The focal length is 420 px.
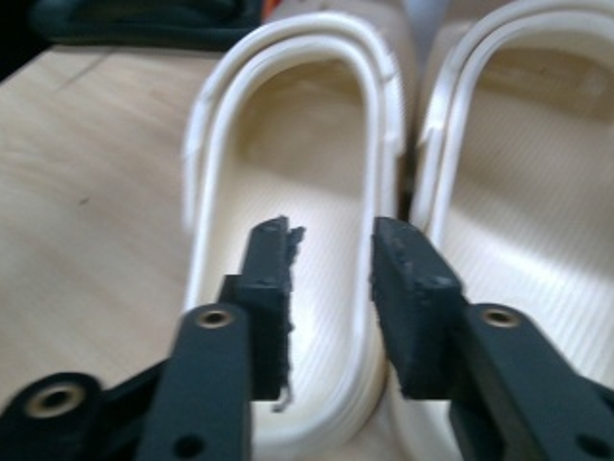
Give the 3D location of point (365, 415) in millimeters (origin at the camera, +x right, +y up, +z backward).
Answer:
(24, -77, -174)

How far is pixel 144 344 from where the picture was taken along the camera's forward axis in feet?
0.72

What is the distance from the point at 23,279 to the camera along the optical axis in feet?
0.84

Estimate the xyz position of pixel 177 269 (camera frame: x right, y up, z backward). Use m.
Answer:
(-0.076, -0.023, -0.242)

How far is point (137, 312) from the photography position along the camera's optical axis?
231 mm

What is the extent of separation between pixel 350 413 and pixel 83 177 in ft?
0.82

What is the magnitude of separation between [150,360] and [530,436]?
201 millimetres

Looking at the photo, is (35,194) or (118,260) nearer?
(118,260)

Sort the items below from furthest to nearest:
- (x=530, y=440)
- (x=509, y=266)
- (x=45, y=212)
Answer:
1. (x=45, y=212)
2. (x=509, y=266)
3. (x=530, y=440)

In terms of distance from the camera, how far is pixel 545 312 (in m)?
0.19

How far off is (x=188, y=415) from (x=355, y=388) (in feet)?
0.41

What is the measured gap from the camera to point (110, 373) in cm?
21.3

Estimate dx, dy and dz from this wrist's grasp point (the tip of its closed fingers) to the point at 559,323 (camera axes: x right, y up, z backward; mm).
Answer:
(103, -34, -70)

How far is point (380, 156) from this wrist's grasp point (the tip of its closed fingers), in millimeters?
69

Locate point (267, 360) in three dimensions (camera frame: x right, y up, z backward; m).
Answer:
(-0.008, -0.025, -0.080)

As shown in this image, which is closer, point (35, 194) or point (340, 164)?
point (340, 164)

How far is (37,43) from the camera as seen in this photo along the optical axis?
430 millimetres

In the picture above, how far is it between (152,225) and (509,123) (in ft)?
0.69

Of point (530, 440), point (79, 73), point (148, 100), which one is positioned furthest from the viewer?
point (79, 73)

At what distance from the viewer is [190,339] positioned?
6.6 cm

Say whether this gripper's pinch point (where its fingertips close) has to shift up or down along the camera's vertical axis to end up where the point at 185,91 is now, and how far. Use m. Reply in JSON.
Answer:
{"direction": "up", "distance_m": 0.119}

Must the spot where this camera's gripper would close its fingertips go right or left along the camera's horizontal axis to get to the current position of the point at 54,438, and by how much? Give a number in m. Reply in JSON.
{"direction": "left", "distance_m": 0.039}

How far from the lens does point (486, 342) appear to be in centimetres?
6.5

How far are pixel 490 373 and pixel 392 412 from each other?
0.13 m

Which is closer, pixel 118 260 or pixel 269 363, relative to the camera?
pixel 269 363

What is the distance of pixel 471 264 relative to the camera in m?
0.20

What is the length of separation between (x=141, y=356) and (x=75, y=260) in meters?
0.09
